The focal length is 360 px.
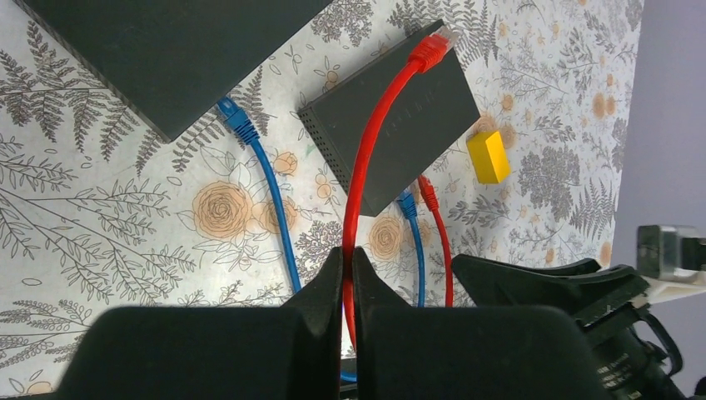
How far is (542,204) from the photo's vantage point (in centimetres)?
46.7

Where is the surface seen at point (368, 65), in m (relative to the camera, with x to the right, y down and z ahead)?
(0.011, -0.108, 0.279)

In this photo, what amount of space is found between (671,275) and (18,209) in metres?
0.41

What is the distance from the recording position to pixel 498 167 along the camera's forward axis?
0.37 meters

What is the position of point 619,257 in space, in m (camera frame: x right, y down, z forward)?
(0.473, 0.096, 0.632)

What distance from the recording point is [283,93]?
0.864 ft

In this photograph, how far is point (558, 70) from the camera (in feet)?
1.54

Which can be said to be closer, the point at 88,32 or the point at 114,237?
the point at 88,32

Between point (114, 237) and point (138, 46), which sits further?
point (114, 237)

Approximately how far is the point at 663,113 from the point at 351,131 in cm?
65.0

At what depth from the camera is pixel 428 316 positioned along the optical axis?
3.5 cm

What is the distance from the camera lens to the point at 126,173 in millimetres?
212

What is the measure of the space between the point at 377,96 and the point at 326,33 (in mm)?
63

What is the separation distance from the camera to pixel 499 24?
39.8 cm

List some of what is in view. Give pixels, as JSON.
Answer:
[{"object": "red cable", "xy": [360, 179]}]

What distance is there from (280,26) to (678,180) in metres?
0.69

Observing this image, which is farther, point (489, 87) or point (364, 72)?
point (489, 87)

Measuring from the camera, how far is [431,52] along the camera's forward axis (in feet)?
0.58
